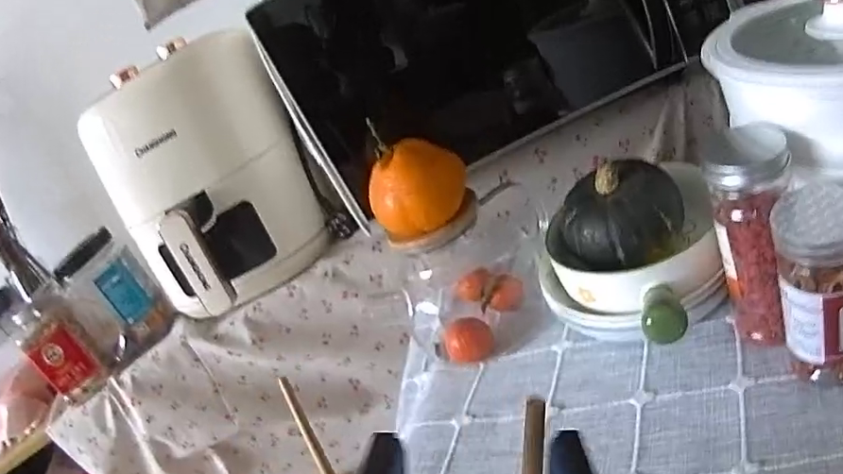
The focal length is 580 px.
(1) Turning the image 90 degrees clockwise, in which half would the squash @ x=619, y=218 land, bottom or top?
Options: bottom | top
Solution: bottom
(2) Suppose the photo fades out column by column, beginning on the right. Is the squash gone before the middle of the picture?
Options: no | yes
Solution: yes
